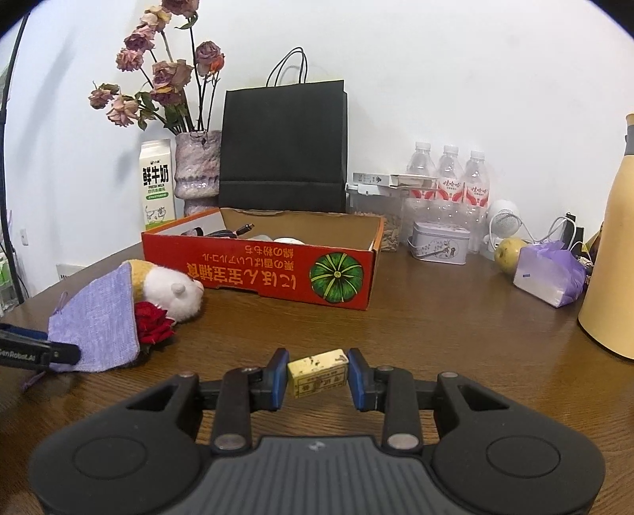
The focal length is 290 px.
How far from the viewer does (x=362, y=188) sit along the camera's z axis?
50.2cm

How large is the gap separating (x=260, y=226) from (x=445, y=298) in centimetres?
36.5

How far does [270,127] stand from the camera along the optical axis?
0.500 meters

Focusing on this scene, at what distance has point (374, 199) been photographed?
51.4 centimetres

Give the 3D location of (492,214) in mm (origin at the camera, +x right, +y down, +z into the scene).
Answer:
(362, -148, 524)

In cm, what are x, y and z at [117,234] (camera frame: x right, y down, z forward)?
(-65.5, -16.9, 79.1)

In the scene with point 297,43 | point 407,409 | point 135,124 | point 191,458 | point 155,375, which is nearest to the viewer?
point 191,458

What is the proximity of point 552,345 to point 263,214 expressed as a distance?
0.517 m

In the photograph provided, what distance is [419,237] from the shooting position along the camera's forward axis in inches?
19.75

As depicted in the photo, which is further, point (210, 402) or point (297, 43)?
point (297, 43)

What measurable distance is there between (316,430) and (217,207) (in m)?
0.551

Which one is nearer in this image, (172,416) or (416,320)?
(172,416)

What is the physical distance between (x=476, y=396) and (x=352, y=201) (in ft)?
1.607

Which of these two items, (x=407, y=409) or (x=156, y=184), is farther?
(x=156, y=184)

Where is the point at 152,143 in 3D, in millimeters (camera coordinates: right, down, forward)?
(-366, -314, 520)

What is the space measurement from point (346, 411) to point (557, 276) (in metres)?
0.380

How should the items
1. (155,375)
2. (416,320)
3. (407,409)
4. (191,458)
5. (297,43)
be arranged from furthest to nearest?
(297,43) > (416,320) > (155,375) > (407,409) > (191,458)

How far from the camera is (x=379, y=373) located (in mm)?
103

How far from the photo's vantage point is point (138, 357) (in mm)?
226

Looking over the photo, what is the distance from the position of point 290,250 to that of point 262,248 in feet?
0.110

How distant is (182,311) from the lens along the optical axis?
27.5 cm

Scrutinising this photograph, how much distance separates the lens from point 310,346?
0.262 m

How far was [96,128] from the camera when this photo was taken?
2.177 ft
